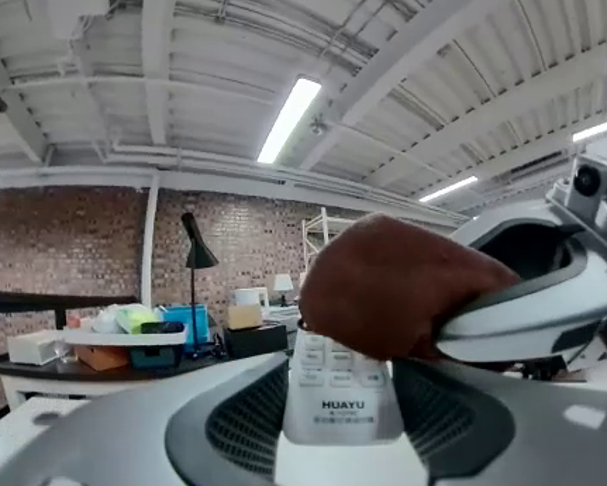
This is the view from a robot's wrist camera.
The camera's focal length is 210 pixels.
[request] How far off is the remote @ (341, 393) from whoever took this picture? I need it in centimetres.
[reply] 7.9 cm
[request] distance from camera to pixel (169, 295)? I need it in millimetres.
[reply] 2397 mm
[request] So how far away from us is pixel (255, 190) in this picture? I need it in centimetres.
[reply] 320.3 cm
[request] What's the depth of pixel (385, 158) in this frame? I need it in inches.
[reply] 131.7 in
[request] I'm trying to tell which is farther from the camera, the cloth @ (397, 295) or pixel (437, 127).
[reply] pixel (437, 127)
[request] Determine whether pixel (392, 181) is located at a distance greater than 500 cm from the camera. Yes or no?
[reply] no
